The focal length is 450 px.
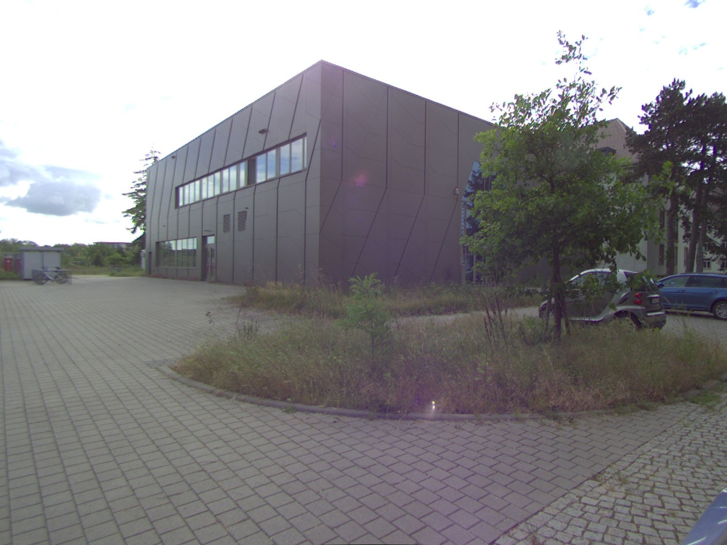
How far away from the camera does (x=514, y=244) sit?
842cm

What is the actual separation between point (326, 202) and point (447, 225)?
8.16m

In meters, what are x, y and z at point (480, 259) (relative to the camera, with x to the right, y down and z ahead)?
(2.42, -0.27, 9.28)

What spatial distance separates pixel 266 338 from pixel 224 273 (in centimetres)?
2255

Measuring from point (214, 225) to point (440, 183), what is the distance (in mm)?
14728

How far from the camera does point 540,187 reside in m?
8.99

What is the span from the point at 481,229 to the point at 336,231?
11.1m

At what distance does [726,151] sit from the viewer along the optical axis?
37.4 m

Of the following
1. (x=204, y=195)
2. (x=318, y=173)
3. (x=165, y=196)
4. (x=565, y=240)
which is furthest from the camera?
(x=165, y=196)

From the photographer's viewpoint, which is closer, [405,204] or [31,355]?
[31,355]

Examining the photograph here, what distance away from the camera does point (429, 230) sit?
24.2 meters

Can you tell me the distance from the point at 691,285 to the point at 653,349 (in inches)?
433

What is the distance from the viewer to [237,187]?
88.6ft

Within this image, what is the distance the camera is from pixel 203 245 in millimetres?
31438

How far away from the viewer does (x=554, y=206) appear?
302 inches

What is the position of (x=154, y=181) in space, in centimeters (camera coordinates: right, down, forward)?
(-1866, -782, 4064)

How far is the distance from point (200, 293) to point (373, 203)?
346 inches

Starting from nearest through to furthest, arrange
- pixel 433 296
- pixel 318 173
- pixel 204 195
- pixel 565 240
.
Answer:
pixel 565 240, pixel 433 296, pixel 318 173, pixel 204 195

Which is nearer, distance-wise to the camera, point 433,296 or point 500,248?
point 500,248

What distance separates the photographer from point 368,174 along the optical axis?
21.5 meters

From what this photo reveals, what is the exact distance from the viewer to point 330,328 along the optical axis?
6.44 metres

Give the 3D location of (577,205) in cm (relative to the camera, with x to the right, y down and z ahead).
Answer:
(365, -109, 758)

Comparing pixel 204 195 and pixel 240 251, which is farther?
pixel 204 195
